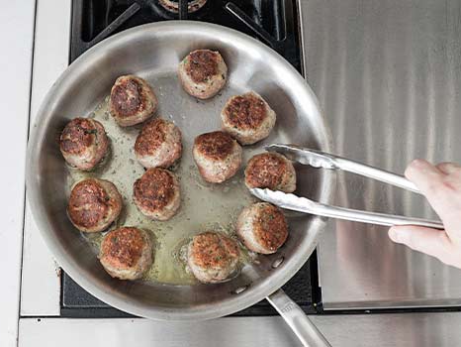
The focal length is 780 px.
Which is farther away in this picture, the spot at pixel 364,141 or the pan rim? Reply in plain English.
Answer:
I think the spot at pixel 364,141.
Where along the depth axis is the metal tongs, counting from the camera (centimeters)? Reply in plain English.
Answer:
I'd say 77.3 centimetres.
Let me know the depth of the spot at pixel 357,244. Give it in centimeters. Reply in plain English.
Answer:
Looks like 85.8 centimetres.
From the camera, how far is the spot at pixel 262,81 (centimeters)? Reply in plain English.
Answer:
Around 88.8 centimetres.
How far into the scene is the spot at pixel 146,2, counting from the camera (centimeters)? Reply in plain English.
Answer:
93.2 centimetres or so.
